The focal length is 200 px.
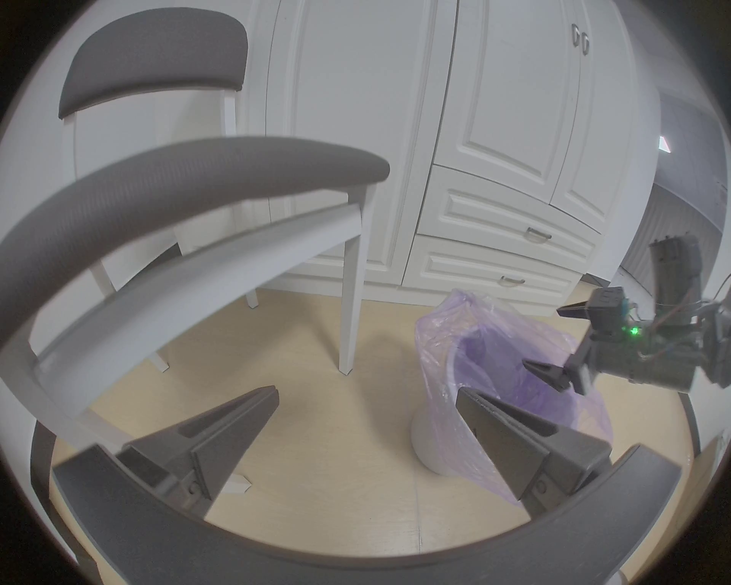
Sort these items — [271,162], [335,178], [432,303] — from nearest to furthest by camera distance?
[271,162], [335,178], [432,303]

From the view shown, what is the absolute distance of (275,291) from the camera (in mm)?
661

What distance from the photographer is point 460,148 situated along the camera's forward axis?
372mm

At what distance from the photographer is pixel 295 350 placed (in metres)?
0.489

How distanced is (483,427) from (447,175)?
1.678 feet

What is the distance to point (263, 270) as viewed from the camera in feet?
0.452

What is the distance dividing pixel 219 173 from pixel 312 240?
111 millimetres

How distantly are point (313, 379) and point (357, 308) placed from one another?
22.8 centimetres

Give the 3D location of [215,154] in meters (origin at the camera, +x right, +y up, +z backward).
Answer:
(-0.066, 0.062, -0.063)

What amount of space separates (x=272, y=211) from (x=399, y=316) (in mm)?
495

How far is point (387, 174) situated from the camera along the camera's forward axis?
19.2 centimetres

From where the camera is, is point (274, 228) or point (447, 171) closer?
point (274, 228)

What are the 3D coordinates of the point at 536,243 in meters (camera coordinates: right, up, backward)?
(0.549, 0.161, -0.498)

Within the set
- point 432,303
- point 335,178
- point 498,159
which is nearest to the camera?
point 335,178

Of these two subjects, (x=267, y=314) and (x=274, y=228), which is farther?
(x=267, y=314)

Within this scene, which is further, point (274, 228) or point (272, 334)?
point (272, 334)

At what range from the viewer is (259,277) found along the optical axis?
0.136 m

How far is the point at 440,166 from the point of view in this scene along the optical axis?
40.2 centimetres

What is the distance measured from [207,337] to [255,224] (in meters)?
0.355

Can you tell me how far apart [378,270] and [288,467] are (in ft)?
1.768

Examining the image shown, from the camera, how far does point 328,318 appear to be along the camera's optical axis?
1.950ft

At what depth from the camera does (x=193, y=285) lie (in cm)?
8.9

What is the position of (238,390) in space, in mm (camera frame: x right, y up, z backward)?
(-289, -223, -375)
